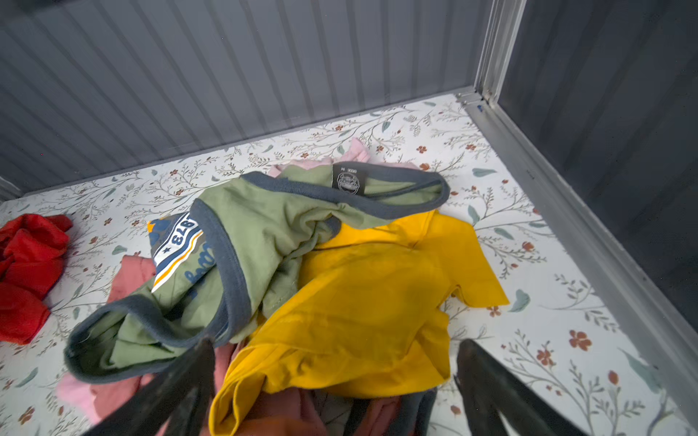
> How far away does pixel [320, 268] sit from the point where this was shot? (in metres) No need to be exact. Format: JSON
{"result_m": 0.25}
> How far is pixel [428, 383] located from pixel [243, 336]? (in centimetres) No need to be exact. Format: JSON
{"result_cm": 15}
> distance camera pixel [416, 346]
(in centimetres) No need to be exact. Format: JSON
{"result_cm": 20}
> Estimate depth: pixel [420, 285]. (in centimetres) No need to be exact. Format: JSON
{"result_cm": 20}
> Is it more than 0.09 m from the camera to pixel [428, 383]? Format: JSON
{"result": true}
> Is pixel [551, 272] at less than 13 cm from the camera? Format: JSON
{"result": false}
